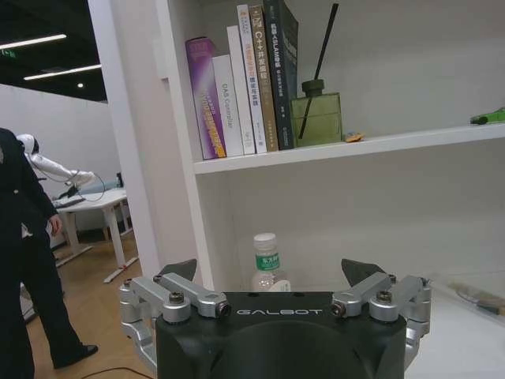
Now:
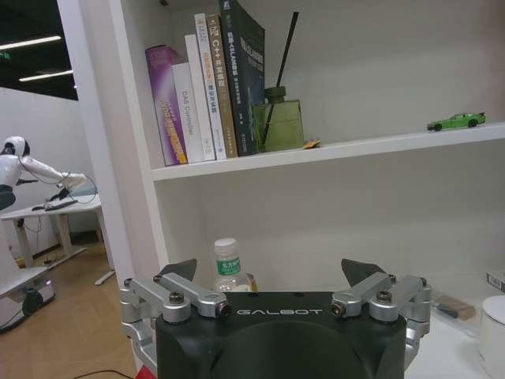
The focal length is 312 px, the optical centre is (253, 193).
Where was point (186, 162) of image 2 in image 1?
[225, 156]
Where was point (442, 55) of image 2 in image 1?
[479, 48]
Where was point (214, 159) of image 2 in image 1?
[254, 152]
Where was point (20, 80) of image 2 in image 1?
[24, 78]
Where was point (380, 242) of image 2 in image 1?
[412, 239]
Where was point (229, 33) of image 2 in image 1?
[272, 24]
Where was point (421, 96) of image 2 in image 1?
[457, 91]
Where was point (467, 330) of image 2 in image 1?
out of view
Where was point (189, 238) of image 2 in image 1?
[222, 234]
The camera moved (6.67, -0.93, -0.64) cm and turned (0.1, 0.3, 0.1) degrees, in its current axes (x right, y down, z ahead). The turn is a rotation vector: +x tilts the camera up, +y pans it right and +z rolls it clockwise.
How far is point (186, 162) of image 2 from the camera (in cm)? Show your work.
In image 1: (225, 156)
Lens distortion: small
Without the rotation = (225, 156) rotated by (-0.1, -0.3, -0.1) degrees = (223, 157)
Parallax in x = 223 - 186 = 37 px
Pixels from centre = 223 - 253 = -30 px
Depth = (focal length * move right - pixels from centre * move ahead) / parallax = (312 * 6.67 - (-30) * (-0.64)) / 37 = (2081.04 - 19.2) / 37 = 2061.84 / 37 = 55.7 cm
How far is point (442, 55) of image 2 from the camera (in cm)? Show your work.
In image 1: (479, 48)
Lens distortion: small
Without the rotation = (479, 48) rotated by (-0.1, -0.3, -0.1) degrees = (476, 49)
Parallax in x = 476 - 442 = 34 px
Pixels from centre = 476 - 253 = 223 px
Depth = (focal length * move right - pixels from centre * move ahead) / parallax = (312 * 6.67 - 223 * (-0.64)) / 34 = (2081.04 - (-142.72)) / 34 = 2223.76 / 34 = 65.4 cm
